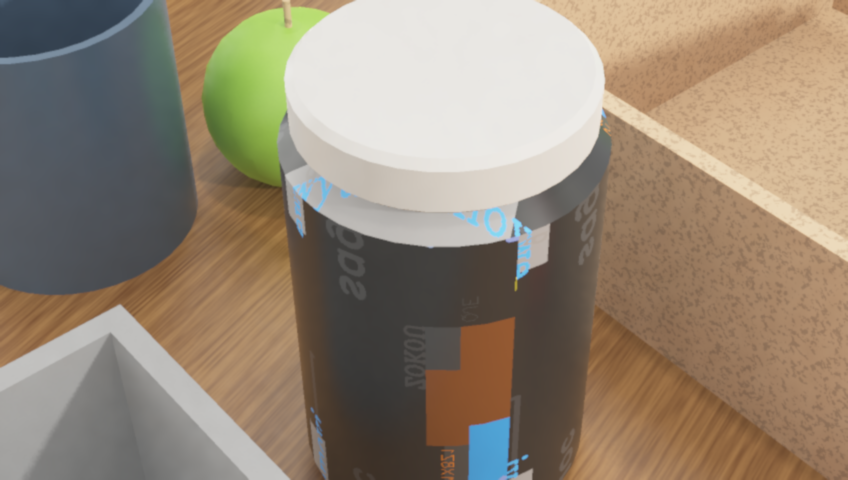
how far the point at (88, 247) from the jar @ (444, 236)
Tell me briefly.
Straight-line distance, the point at (88, 247) to the jar @ (444, 236): 17.4 centimeters.
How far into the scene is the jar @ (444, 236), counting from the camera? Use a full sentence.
The jar @ (444, 236) lies at roughly 28.7 centimeters from the camera.
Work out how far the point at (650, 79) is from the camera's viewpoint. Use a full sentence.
The distance between the lens and the point at (650, 79) is 48.7 centimeters.
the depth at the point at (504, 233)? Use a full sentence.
The point at (504, 233) sits 28.9 centimeters from the camera.
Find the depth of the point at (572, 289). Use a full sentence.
Measured from the camera, the point at (572, 289) is 31.5 centimeters away.
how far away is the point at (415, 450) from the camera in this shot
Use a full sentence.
Judging by eye, the point at (415, 450) is 33.4 centimeters from the camera.
